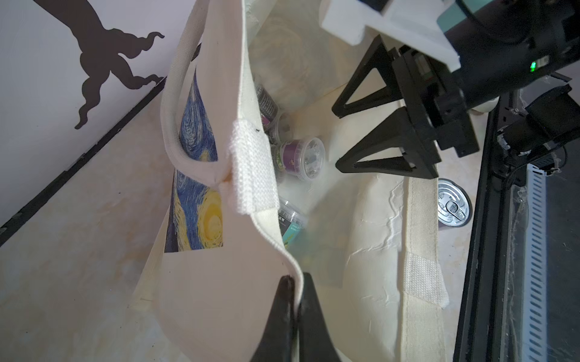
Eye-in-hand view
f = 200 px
Tell which is farther away: the spot at pixel (140,46) or the spot at pixel (469,148).
Answer: The spot at pixel (140,46)
What distance is the spot at pixel (356,159) from the camera at? Report lengths in centimetres.
Answer: 18.4 centimetres
Estimate the real-world distance between the spot at pixel (50,351) and the spot at pixel (469,148). Report lengths in centimetres.
Answer: 53.9 centimetres
